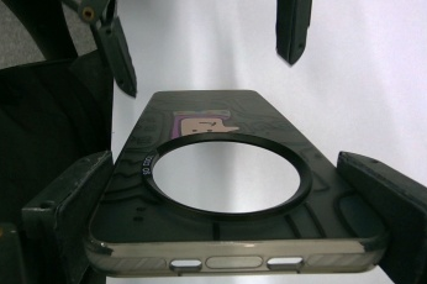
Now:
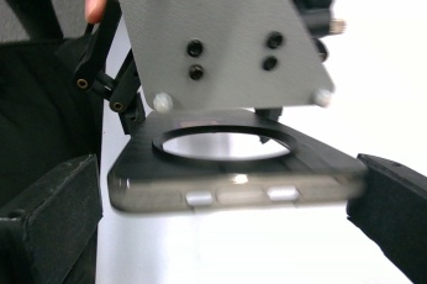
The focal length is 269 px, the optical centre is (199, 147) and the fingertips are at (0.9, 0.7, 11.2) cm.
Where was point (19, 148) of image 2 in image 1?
[28, 154]
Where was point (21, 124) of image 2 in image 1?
[32, 130]
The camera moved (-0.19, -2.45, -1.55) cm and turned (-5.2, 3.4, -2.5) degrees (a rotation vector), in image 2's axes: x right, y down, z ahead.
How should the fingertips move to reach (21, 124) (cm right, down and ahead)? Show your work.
In image 1: (32, 130)
Lens distortion: small
With the camera's turn undone = (32, 130) rotated by (5.2, -3.4, 2.5) degrees = (8, 96)
Parallax in y = 96 - 124 = -28 px
Pixels from centre = 96 - 147 = -51 px
Depth = (focal length × move down - pixels from centre × move ahead) / parallax = (269 × (-2.45) - (-51) × (-1.55)) / (-28) = (-659.05 - 79.05) / (-28) = -738.1 / (-28) = 26.4 cm
Right of the camera ≈ -17.6 cm
Down from the camera ≈ -2.4 cm
Offset = (right, down, depth) - fingertips = (-17.6, -2.4, 26.4) - (0.9, 0.7, 11.2) = (-18.5, -3.1, 15.2) cm
Between the fingers? no
